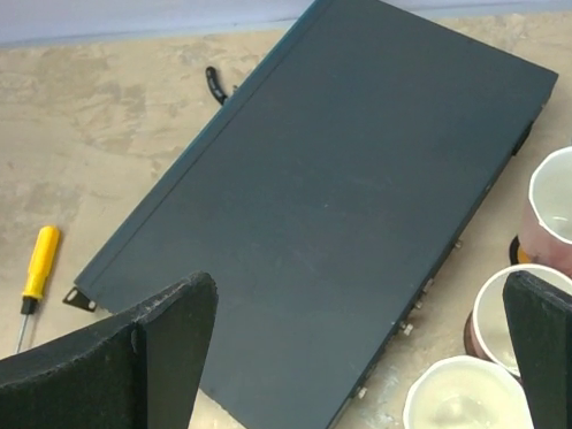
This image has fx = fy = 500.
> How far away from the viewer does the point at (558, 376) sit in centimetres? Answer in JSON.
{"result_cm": 10.0}
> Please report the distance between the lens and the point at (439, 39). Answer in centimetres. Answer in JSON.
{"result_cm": 52.1}
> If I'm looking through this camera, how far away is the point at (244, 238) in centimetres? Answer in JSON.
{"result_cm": 49.1}
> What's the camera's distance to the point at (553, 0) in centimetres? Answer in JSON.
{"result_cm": 56.5}
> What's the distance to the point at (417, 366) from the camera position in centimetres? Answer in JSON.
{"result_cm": 43.8}
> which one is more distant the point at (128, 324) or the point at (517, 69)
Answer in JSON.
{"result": "point at (517, 69)"}
